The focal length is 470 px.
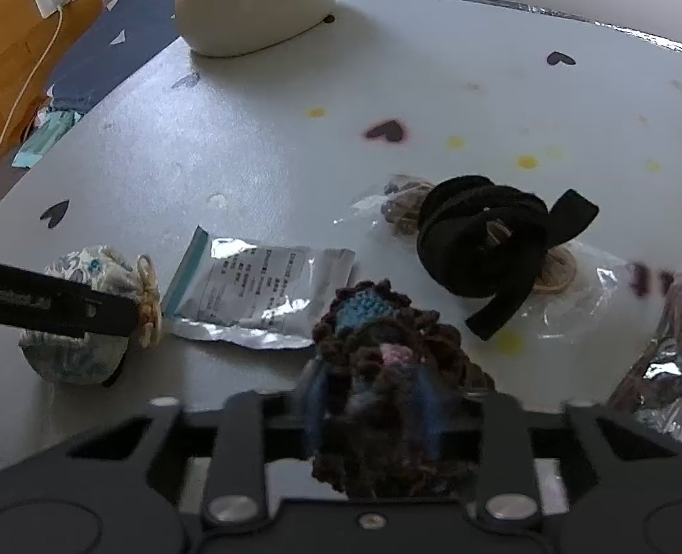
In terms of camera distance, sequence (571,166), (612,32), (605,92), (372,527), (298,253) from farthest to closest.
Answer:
(612,32)
(605,92)
(571,166)
(298,253)
(372,527)

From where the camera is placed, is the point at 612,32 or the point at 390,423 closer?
the point at 390,423

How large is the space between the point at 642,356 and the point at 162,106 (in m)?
0.42

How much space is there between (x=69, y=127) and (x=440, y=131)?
0.78 m

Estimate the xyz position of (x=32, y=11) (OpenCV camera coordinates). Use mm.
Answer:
(-682, -556, 742)

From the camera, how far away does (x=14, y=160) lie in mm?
759

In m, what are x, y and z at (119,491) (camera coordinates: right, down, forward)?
(-0.032, 0.031, 0.058)

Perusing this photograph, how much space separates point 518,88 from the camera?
35.1 cm

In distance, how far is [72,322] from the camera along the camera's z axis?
16.8cm

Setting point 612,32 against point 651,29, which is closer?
point 612,32

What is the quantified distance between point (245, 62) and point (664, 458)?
1.522ft

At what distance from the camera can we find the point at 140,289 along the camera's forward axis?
0.23m

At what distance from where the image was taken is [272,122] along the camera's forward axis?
357mm

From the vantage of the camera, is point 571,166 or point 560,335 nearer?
point 560,335

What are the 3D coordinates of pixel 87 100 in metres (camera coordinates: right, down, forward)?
(-0.469, -0.312, 0.733)

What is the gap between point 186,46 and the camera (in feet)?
1.56

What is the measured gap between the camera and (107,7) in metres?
0.82

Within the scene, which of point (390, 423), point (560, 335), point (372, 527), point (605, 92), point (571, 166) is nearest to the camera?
point (372, 527)

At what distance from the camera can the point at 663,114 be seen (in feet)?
1.04

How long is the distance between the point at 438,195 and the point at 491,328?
7.0 cm

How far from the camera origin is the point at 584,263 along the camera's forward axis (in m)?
0.24

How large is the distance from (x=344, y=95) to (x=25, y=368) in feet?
1.03

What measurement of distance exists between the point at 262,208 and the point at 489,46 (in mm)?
276
